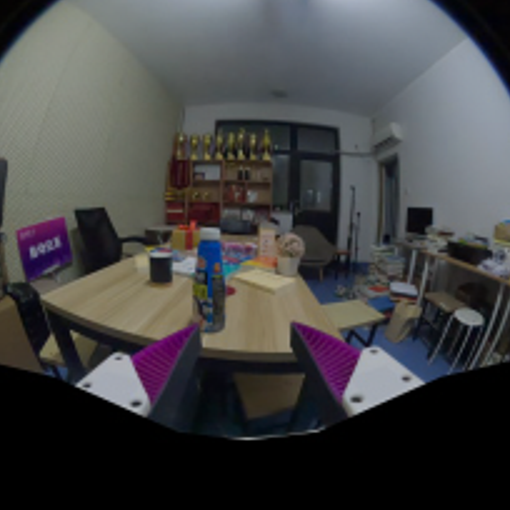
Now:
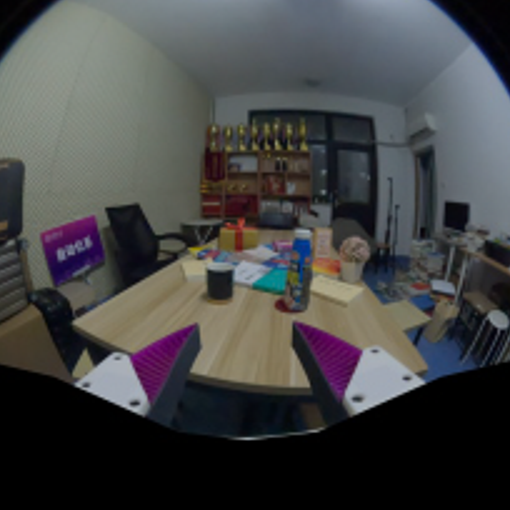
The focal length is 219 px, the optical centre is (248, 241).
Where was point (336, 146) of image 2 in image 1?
[299, 156]
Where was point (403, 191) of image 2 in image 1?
[366, 199]
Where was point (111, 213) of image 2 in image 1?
[79, 215]
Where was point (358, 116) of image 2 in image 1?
[323, 126]
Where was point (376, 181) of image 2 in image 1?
[338, 190]
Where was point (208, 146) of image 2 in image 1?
[174, 154]
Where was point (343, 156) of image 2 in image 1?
[306, 165]
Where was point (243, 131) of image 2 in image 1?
[209, 140]
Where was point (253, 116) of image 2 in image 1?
[220, 126]
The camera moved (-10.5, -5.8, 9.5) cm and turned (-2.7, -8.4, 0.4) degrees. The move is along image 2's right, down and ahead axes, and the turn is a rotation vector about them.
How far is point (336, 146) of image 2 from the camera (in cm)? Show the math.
Match in image 1: (299, 156)
Lens distortion: too large to triangulate
Estimated depth ≈ 340.9 cm
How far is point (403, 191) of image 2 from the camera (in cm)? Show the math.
Match in image 1: (366, 199)
Lens distortion: too large to triangulate
Estimated depth ≈ 328.8 cm
